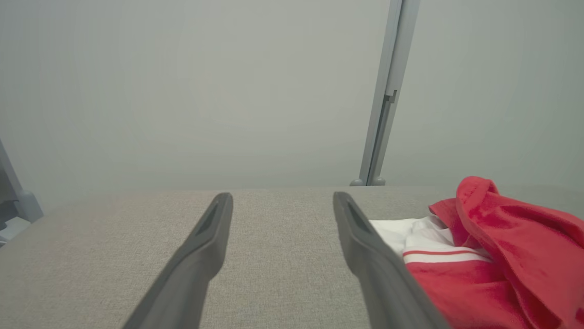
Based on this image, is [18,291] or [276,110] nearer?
[18,291]

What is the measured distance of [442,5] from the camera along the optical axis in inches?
24.65

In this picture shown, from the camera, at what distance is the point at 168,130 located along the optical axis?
64.5 centimetres

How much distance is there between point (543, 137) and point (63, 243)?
47.27 inches

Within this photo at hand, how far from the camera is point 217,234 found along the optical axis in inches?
3.19

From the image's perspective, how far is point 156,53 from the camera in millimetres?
576

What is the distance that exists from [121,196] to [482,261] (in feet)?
1.675

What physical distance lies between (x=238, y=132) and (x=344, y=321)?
54.3 cm

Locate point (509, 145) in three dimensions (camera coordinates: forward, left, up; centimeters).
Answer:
(79.4, -68.3, 5.9)

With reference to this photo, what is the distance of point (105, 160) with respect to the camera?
2.126 ft

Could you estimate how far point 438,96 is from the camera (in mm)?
717

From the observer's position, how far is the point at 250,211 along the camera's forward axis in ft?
1.232

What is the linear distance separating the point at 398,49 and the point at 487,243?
0.577 m

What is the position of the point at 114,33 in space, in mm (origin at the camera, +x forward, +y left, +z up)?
(547, 383, 283)

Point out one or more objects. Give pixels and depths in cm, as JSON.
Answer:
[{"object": "garment", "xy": [503, 263], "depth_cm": 20.0}]

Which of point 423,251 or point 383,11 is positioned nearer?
point 423,251

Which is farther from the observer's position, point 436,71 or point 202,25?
point 436,71

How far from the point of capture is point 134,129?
0.631 meters
